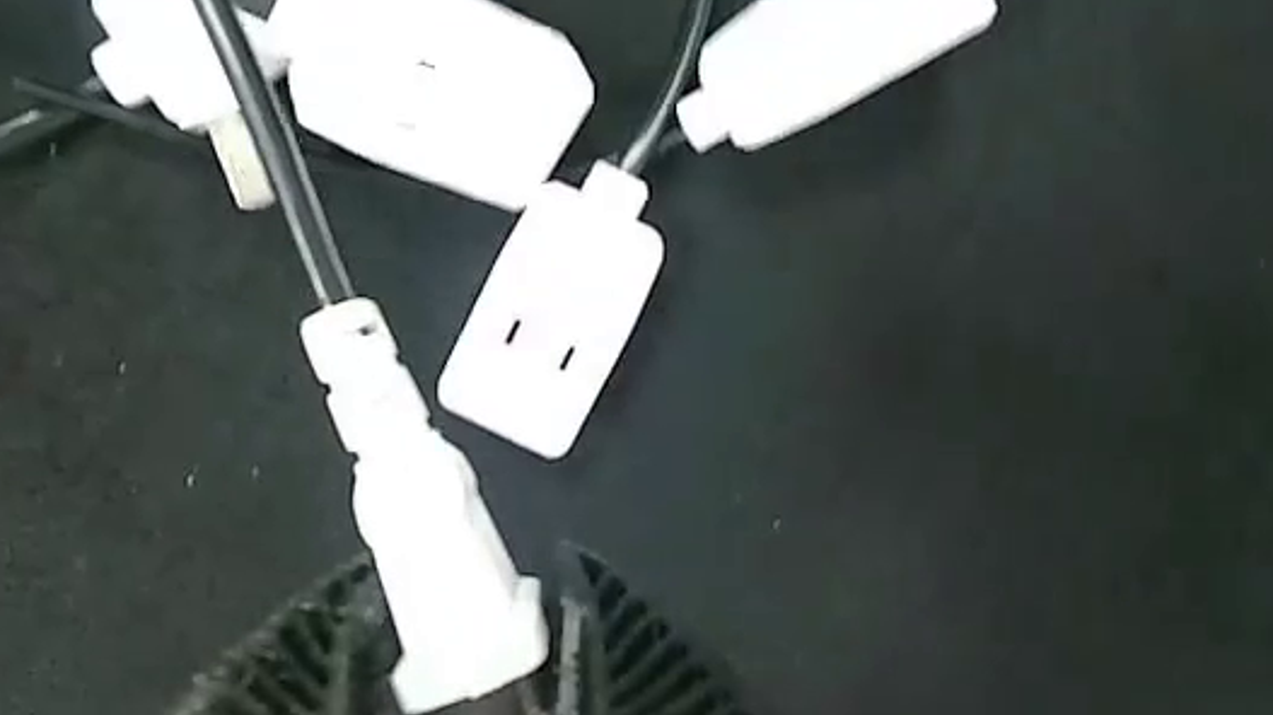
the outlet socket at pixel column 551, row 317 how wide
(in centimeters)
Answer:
3.0 cm
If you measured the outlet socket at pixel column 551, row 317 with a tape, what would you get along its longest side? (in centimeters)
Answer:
5.7 cm
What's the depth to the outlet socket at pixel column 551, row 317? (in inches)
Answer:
8.4 in
